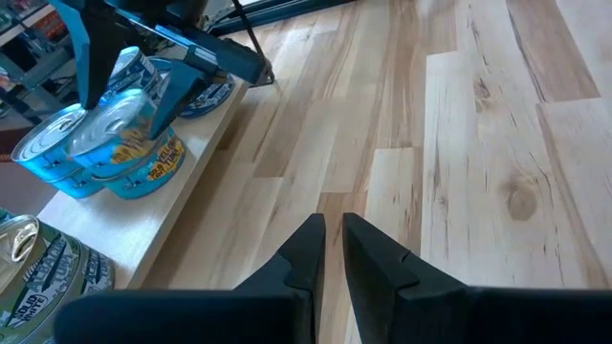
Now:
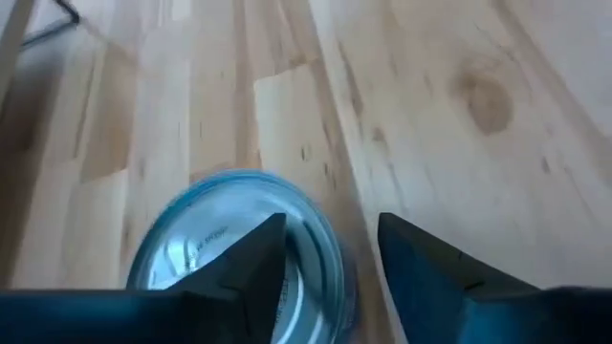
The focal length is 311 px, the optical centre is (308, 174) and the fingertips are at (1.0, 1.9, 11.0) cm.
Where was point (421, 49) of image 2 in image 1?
[488, 159]
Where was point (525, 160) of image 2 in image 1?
[533, 241]
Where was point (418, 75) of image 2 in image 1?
[481, 174]
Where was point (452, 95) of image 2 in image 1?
[499, 192]
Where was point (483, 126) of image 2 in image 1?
[513, 215]
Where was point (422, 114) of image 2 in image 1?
[476, 197]
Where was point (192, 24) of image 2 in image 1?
[345, 103]
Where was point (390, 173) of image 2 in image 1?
[444, 225]
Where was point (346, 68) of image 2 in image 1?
[436, 157]
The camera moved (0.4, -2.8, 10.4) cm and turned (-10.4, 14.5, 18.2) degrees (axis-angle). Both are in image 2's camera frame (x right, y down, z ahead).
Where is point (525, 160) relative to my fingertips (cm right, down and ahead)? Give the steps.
In image 1: (533, 241)
Lens distortion: small
With the camera's turn undone = (533, 241) rotated by (10.4, -14.5, -18.2) degrees = (430, 127)
Shift in x = 430 − 525 = -95 px
Pixels from centre = 430 − 308 = 122 px
Depth = (focal length × move right − pixels from centre × move ahead) / shift = (311 × 0.4 − 122 × 10.4) / (-95) = (124.4 − 1268.8) / (-95) = -1144.4 / (-95) = 12.0 cm
Right of the camera ≈ 8.5 cm
Down from the camera ≈ -0.6 cm
From the fingertips = (right, down, depth) − fingertips = (8.5, -0.6, 12.0) − (1.0, 1.9, 11.0) = (7.5, -2.5, 1.0) cm
Would closing now pinch that exact spot? no
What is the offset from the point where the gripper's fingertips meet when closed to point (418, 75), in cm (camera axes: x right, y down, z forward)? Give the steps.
In image 1: (481, 174)
Lens distortion: small
With the camera's turn undone = (481, 174) rotated by (10.4, -14.5, -18.2) degrees = (377, 81)
Shift in x = 377 − 418 = -41 px
Pixels from centre = 377 − 308 = 69 px
Depth = (focal length × move right − pixels from centre × move ahead) / shift = (311 × 0.4 − 69 × 10.4) / (-41) = (124.4 − 717.6) / (-41) = -593.2 / (-41) = 14.5 cm
Right of the camera = (x − centre x) × depth / focal length = (418 − 308) × 14.5 / 311 = 5.1 cm
Down from the camera = (y − centre y) × depth / focal length = (75 − 174) × 14.5 / 311 = -4.6 cm
From the fingertips = (right, down, depth) − fingertips = (5.1, -4.6, 14.5) − (1.0, 1.9, 11.0) = (4.1, -6.5, 3.5) cm
Would closing now pinch that exact spot? no
